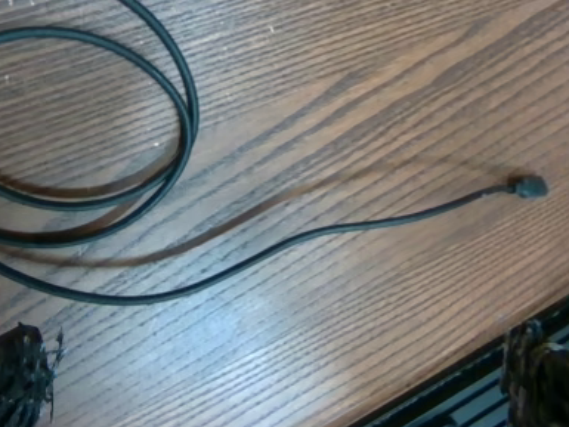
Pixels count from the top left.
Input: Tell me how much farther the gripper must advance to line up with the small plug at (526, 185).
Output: 18.0 centimeters
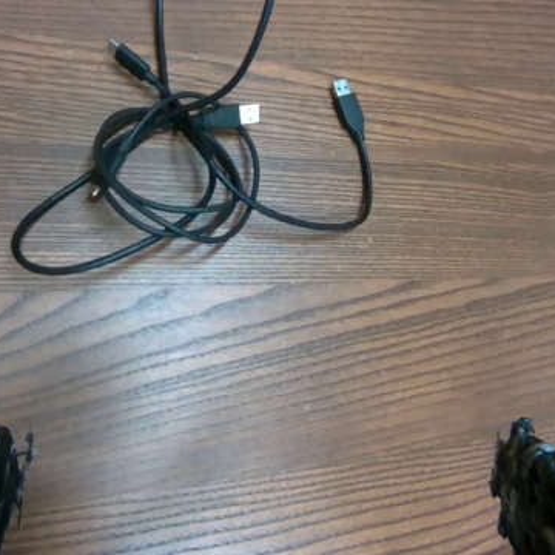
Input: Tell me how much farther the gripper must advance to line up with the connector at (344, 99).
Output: 32.0 centimeters
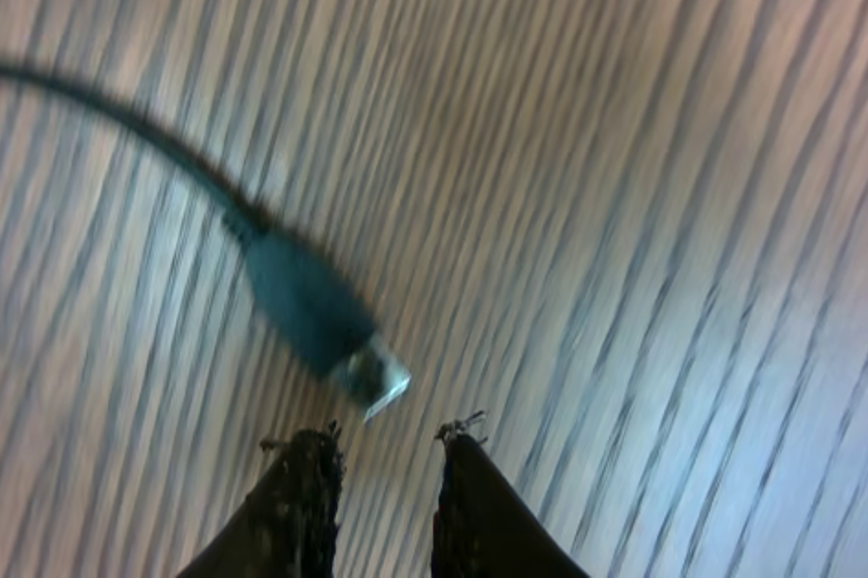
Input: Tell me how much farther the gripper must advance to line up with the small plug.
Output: 3.1 centimeters
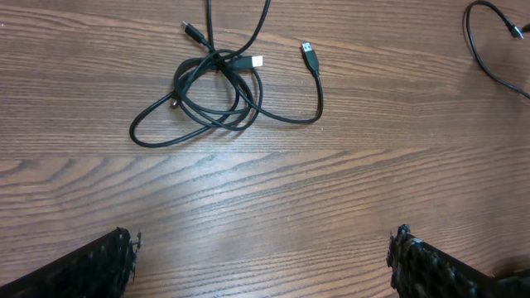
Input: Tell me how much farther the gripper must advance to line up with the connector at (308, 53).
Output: 32.0 centimeters
